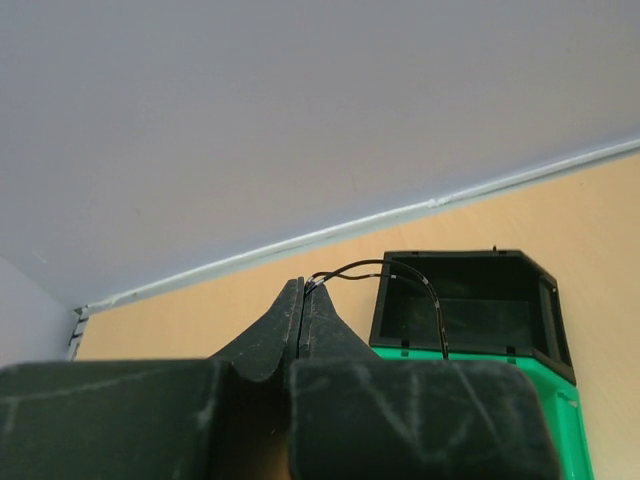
**Question:** Distance of the surface at (336, 192) from the lens in centimetres? Digits only.
**Answer:** 56.7

**Question:** Let me know the depth of the surface at (498, 109). I need it in centimetres. Digits only.
**Answer:** 50.6

**Question:** At what distance from the camera does the surface at (8, 286) appear in centimetres? Digits only.
**Answer:** 55.6

**Question:** How distant is the surface at (8, 286) from the surface at (30, 96) in centimetres? Digits only.
**Answer:** 29.2

**Question:** From the camera, how far is the surface at (30, 96) in centimetres? Digits only.
**Answer:** 41.8

**Question:** From this vantage point, how far off is the surface at (616, 22) in centimetres? Digits only.
**Answer:** 44.7

